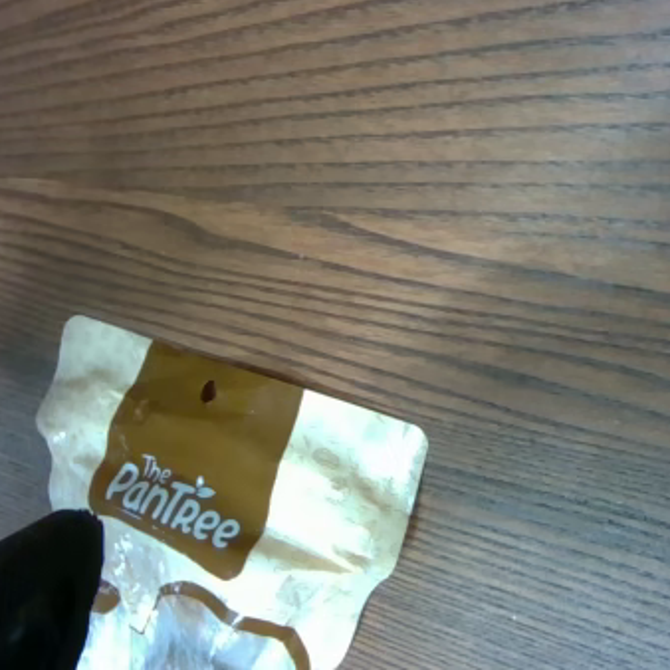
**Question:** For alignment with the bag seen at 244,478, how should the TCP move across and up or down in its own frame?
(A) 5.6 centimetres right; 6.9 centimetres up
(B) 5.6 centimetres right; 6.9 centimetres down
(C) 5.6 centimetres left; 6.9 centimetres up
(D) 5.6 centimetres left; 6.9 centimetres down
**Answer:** D

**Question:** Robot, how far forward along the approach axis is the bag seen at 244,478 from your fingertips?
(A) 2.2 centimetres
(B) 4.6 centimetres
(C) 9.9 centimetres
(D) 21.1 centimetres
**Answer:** C

